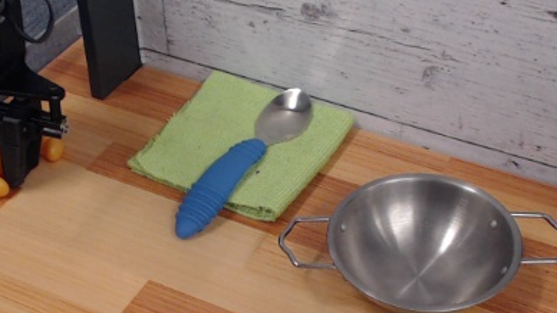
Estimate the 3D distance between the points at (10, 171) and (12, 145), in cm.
2.0
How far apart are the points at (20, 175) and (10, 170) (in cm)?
0.7
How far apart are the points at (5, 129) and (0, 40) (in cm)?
4.9
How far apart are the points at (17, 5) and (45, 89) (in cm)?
5.0
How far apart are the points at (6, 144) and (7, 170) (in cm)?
1.9
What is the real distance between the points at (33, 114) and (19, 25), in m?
0.051
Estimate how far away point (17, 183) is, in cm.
51.6
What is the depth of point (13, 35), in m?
0.492
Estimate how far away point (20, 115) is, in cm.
48.9
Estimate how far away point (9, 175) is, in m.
0.513
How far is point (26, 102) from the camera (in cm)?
49.3
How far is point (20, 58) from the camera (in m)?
0.507
